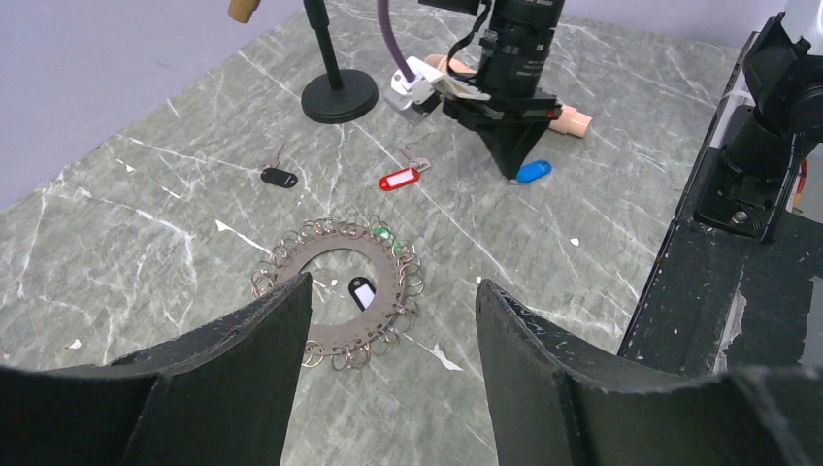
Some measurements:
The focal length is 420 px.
### Suppose a sheet of paper hides the photo's left half. Would most of the blue-tagged key at pixel (x=536, y=170) be hidden?
No

### Would moving the gripper rightward in the image take it from the red-tagged key at pixel (x=404, y=177) toward the blue-tagged key at pixel (x=536, y=170)?
Yes

### Suppose a bug flipped the camera feed horizontally. Would the red-tagged key at pixel (x=404, y=177) then show up to the left or right of the black tag at pixel (x=276, y=177)?
Left

### Seen from the camera, to align the gripper with the black tag at pixel (x=276, y=177), should I move the gripper left or right?
Left

